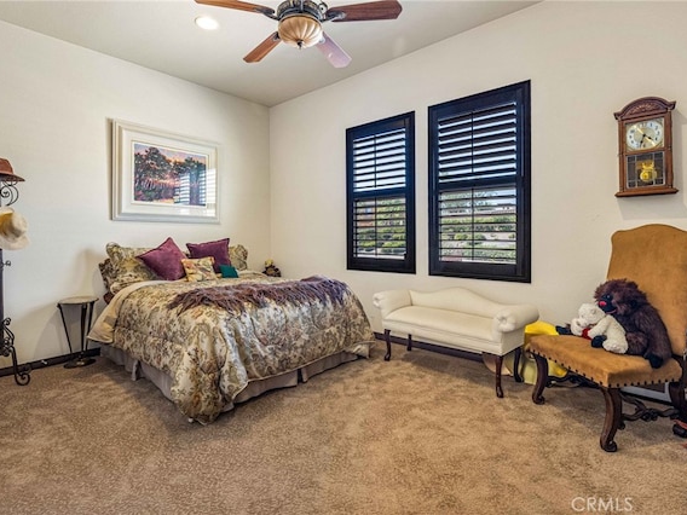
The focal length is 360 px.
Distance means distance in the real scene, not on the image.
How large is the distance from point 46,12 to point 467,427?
4.46 m

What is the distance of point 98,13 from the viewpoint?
9.71 feet

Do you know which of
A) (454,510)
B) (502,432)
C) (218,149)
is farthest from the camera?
(218,149)

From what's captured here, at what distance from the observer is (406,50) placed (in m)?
3.71

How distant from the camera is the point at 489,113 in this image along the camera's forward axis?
10.7 ft

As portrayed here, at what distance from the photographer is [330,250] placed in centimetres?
459

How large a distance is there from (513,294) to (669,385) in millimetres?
1178

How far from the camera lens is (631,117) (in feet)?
8.32

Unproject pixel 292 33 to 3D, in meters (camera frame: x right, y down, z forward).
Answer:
(-0.32, -1.39, 2.24)

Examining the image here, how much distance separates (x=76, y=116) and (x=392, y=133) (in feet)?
10.3

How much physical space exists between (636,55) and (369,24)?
2.01 meters

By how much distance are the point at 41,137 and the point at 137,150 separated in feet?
2.65

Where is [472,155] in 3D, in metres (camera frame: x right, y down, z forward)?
(1.18, -0.94, 3.36)

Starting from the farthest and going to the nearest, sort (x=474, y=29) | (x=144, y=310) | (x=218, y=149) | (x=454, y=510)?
(x=218, y=149), (x=474, y=29), (x=144, y=310), (x=454, y=510)

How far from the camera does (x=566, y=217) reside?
9.52 ft

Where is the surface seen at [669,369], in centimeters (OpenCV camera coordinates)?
(179, 62, 205)

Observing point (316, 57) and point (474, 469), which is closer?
point (474, 469)

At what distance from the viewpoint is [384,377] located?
295 centimetres

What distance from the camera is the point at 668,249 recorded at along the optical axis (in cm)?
224

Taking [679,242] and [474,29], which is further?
[474,29]

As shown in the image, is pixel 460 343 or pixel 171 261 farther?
pixel 171 261

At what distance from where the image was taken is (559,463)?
1.82m

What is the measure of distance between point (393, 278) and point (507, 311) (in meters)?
1.52
